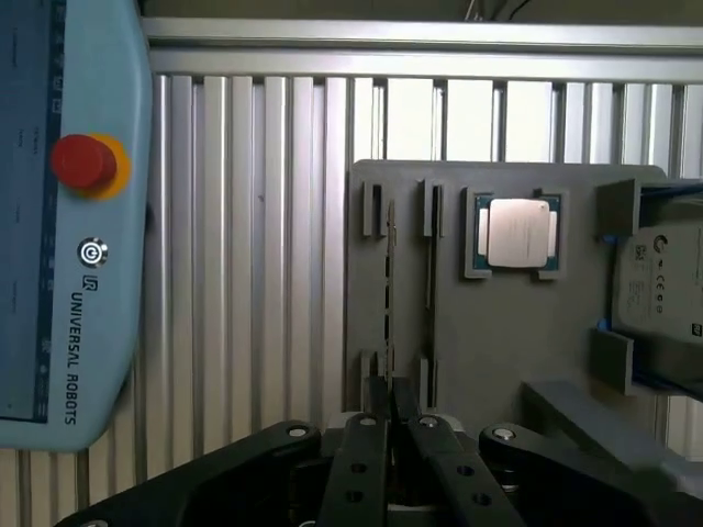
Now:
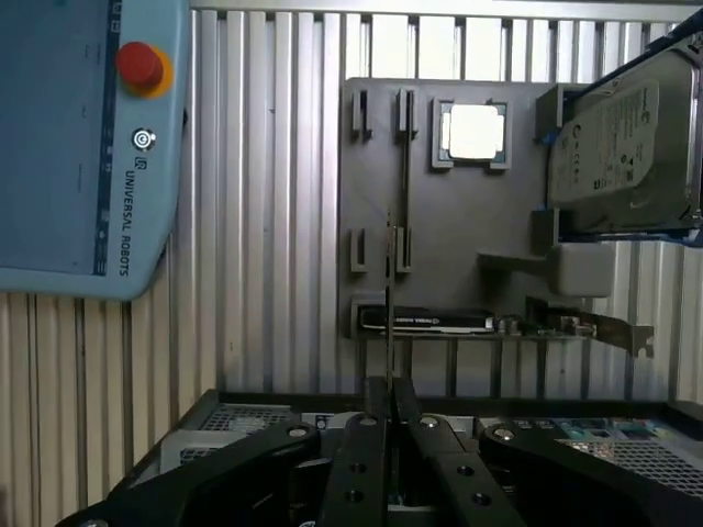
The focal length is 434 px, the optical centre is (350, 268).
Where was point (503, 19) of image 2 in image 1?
[554, 82]
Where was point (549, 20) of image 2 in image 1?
[614, 83]
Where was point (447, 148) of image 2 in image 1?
[484, 254]
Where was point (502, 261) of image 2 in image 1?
[560, 418]
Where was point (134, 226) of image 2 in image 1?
[82, 362]
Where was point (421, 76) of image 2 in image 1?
[450, 153]
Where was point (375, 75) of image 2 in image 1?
[391, 154]
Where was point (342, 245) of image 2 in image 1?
[349, 370]
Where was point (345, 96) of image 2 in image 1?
[353, 182]
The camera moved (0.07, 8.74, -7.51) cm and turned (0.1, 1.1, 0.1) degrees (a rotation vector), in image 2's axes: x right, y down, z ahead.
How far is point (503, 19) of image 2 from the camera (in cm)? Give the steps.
Same point in image 1: (554, 82)
Lens distortion: small
Without the rotation = (554, 82) rotated by (-0.1, -1.1, -0.1) degrees = (543, 84)
Disparity in y = 84 − 19 = 65 px
Pixels from centre = 84 − 268 = -184 px
Depth = (focal length × move down − pixels from centre × move ahead) / disparity = (434 × 8.74 − (-184) × (-7.51)) / 65 = (3793.16 − 1381.84) / 65 = 2411.32 / 65 = 37.1 cm
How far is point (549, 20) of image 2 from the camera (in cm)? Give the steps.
Same point in image 1: (614, 83)
Lens distortion: small
Without the rotation = (614, 83) rotated by (-0.1, -1.1, -0.1) degrees = (602, 86)
Disparity in y = 86 − 20 = 66 px
Pixels from centre = 86 − 268 = -182 px
Depth = (focal length × move down − pixels from centre × move ahead) / disparity = (434 × 8.74 − (-182) × (-7.51)) / 66 = (3793.16 − 1366.82) / 66 = 2426.34 / 66 = 36.8 cm
